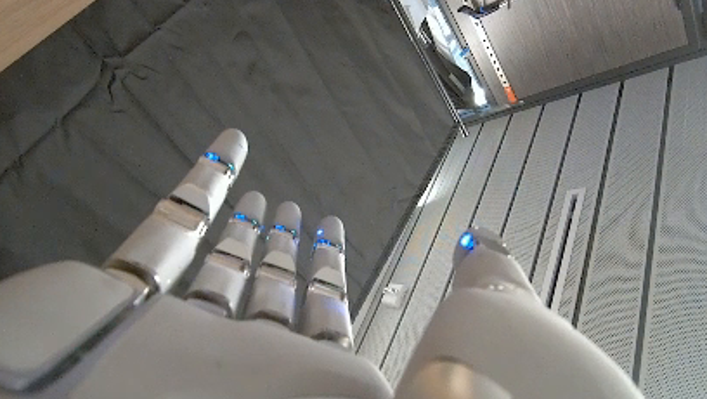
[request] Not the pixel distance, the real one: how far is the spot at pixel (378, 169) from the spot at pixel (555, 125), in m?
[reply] 1.669 m.
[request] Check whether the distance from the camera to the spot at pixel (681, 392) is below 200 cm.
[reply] Yes.
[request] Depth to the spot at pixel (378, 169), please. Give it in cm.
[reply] 114.3 cm.
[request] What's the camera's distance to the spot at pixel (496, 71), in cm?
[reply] 251.8 cm.
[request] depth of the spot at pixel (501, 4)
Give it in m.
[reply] 2.196 m.
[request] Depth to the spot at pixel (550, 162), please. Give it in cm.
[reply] 216.7 cm.
